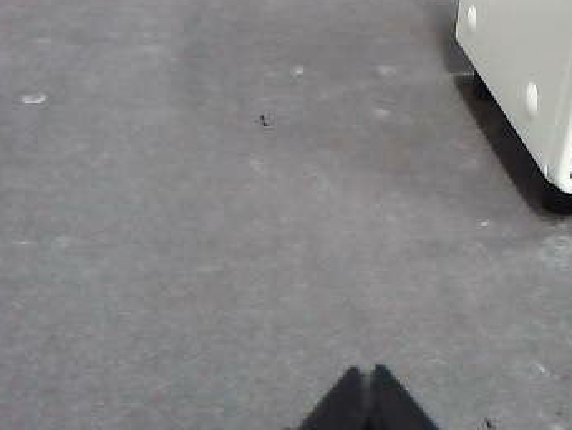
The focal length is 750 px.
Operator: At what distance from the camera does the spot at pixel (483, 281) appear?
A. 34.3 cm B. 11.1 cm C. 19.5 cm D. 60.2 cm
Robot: A
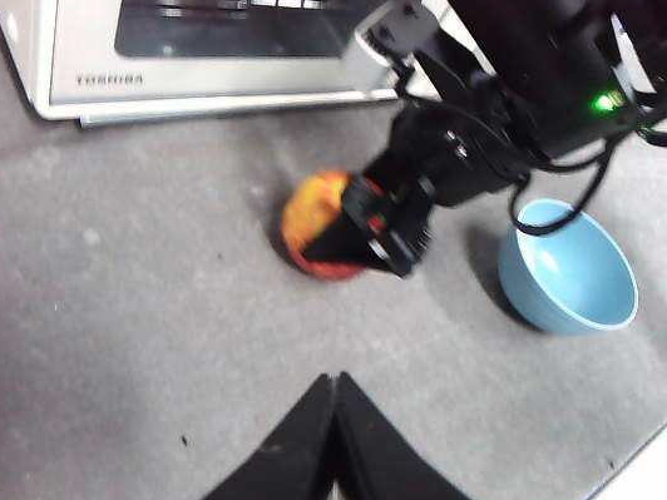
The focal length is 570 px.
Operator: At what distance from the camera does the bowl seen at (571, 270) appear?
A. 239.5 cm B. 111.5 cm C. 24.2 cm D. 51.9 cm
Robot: D
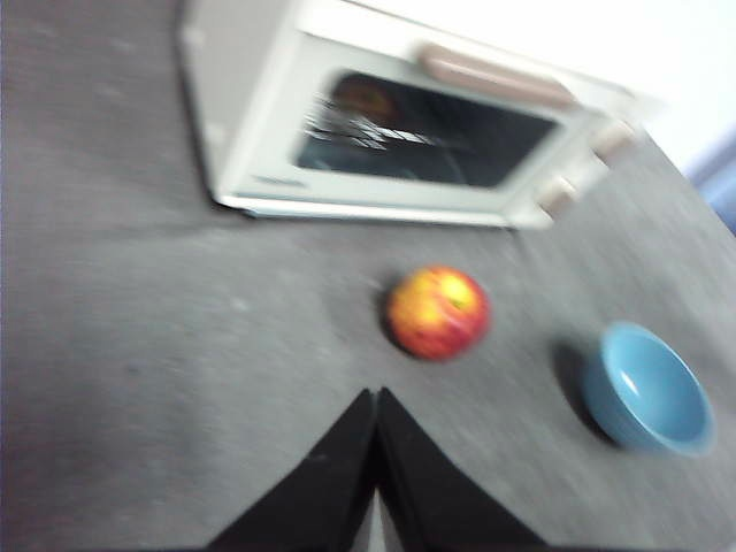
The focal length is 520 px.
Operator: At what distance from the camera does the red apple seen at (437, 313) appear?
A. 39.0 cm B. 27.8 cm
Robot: A
